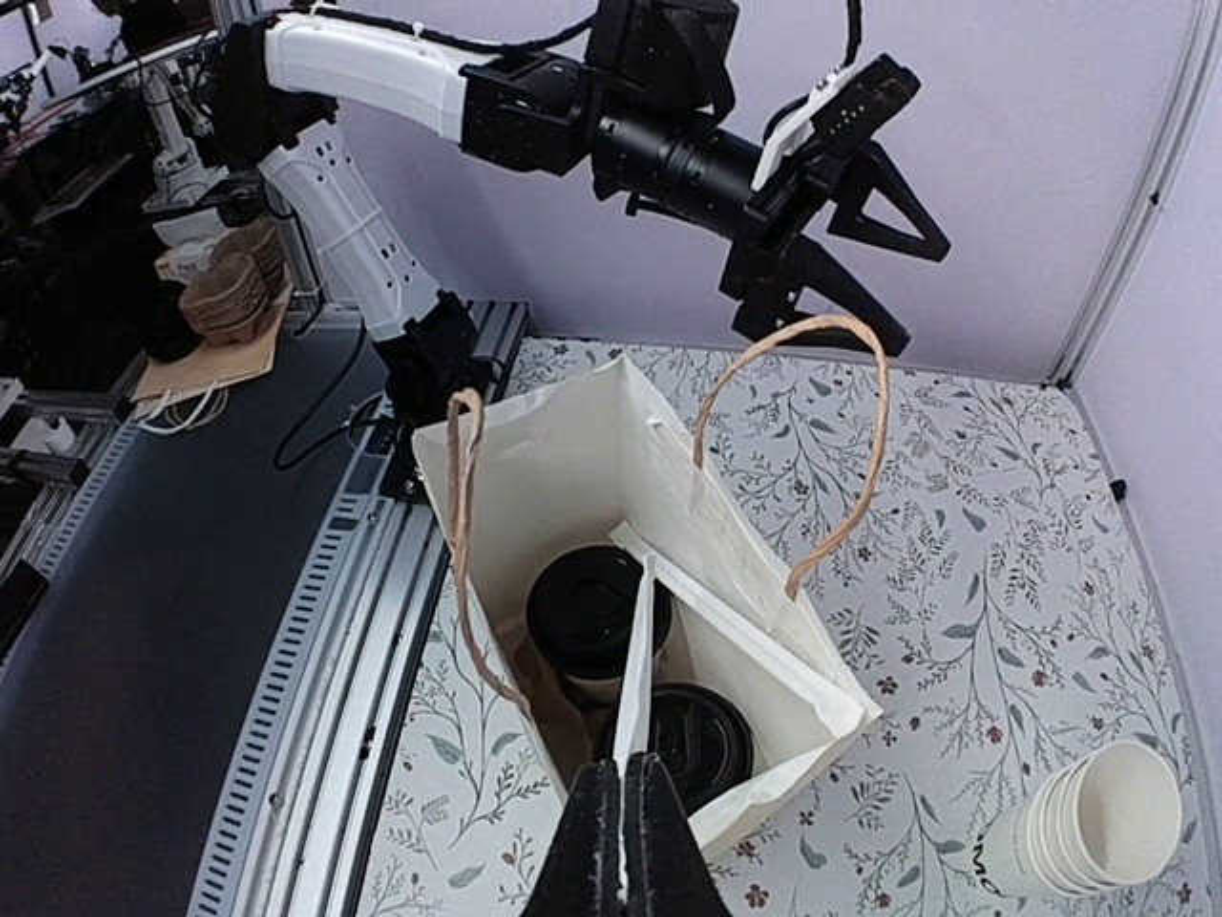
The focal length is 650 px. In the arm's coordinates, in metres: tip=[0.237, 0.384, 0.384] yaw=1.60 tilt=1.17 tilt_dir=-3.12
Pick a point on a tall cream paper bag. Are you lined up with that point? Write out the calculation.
Tall cream paper bag: pixel (736, 562)
Where the gripper would land if it went straight down: (619, 900)
Error right in the image ≈ 0.055 m
Error up in the image ≈ 0.131 m
Image right, in the arm's axes = (cos(yaw), sin(yaw)) = (cos(1.60), sin(1.60)) = (-0.029, 1.000)
Image up, in the arm's axes = (-sin(yaw), cos(yaw)) = (-1.000, -0.029)
Move = error right · image right + error up · image up = 0.055 · (-0.029, 1.000) + 0.131 · (-1.000, -0.029) = (-0.133, 0.051) m
New position = tip + move = (0.237, 0.384) + (-0.133, 0.051) = (0.104, 0.435) m
Distance to move = √((-0.133)² + 0.051²) = 0.142 m
Lined up (within 0.02 m)? 0.142 ≥ 0.02, so no
